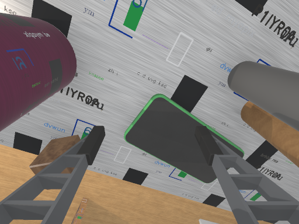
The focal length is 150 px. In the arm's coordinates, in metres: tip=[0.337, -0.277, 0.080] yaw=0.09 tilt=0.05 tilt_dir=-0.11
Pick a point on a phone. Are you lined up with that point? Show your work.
Phone: pixel (173, 137)
Spot straight below the gripper: (147, 97)
Error right in the picture ≈ 0.033 m
Error up in the picture ≈ -0.050 m
Picture right, in the arm's axes = (cos(yaw), sin(yaw)) = (cos(0.09), sin(0.09)) = (0.996, 0.090)
Picture up, in the arm's axes = (-sin(yaw), cos(yaw)) = (-0.090, 0.996)
Move = error right · picture right + error up · picture up = 0.033 · (0.996, 0.090) + (-0.050) · (-0.090, 0.996) = (0.037, -0.047) m
Goal = tip + move = (0.337, -0.277) + (0.037, -0.047) = (0.374, -0.324) m
Length of the move = √(0.037² + (-0.047)²) = 0.060 m
Lined up (within 0.02 m)? 0.060 ≥ 0.02, so no
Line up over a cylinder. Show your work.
Cylinder: pixel (268, 89)
Spot straight below the gripper: (147, 97)
Error right in the picture ≈ 0.090 m
Error up in the picture ≈ 0.027 m
Picture right, in the arm's axes = (cos(yaw), sin(yaw)) = (cos(0.09), sin(0.09)) = (0.996, 0.090)
Picture up, in the arm's axes = (-sin(yaw), cos(yaw)) = (-0.090, 0.996)
Move = error right · picture right + error up · picture up = 0.090 · (0.996, 0.090) + 0.027 · (-0.090, 0.996) = (0.087, 0.035) m
Goal = tip + move = (0.337, -0.277) + (0.087, 0.035) = (0.424, -0.242) m
Length of the move = √(0.087² + 0.035²) = 0.094 m
Lined up before moving (within 0.02 m)? 0.094 ≥ 0.02, so no
